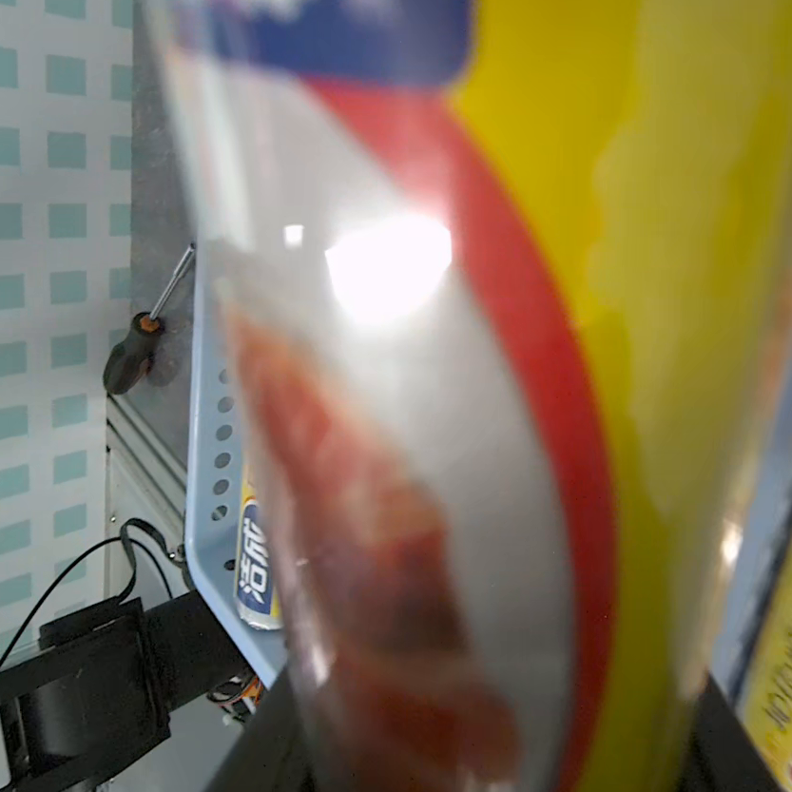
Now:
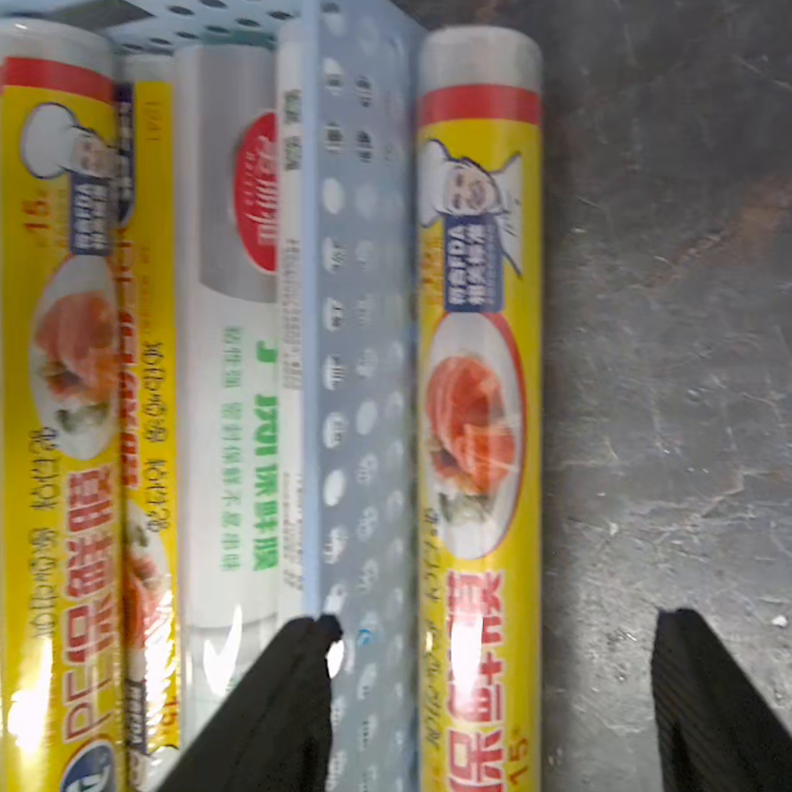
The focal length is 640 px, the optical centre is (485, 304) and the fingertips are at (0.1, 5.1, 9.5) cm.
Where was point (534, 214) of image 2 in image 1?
out of view
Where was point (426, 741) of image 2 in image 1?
[762, 714]
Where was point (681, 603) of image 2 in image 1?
out of view
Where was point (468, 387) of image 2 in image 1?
out of view
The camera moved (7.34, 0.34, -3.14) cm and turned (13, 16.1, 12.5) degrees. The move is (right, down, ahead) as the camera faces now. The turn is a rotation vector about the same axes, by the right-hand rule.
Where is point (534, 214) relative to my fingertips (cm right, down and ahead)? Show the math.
Match in image 1: out of view, so can't triangulate
Estimated depth ~ 19.8 cm
Right of the camera ~ 1.5 cm
Down from the camera ~ -2.6 cm
Offset = (right, down, depth) - fingertips = (1.5, -2.6, 19.8) - (0.1, 5.1, 9.5) = (1.4, -7.7, 10.3) cm
Between the fingers? no
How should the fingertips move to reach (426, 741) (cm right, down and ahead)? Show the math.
Match in image 1: (762, 714)
Lens distortion: small
Without the rotation = (762, 714) rotated by (-13, -16.1, -12.5) degrees = (698, 835)
Disparity in x = 698 - 426 = 272 px
Pixels from centre = 698 - 485 = 213 px
Depth = (focal length * move right - pixels from centre * move ahead) / disparity = (640 * 7.34 - 213 * (-3.14)) / 272 = (4697.6 - (-668.82)) / 272 = 5366.42 / 272 = 19.7 cm
Right of the camera ~ -1.8 cm
Down from the camera ~ 12.6 cm
Offset = (right, down, depth) - fingertips = (-1.8, 12.6, 19.7) - (0.1, 5.1, 9.5) = (-1.9, 7.5, 10.2) cm
Between the fingers? no
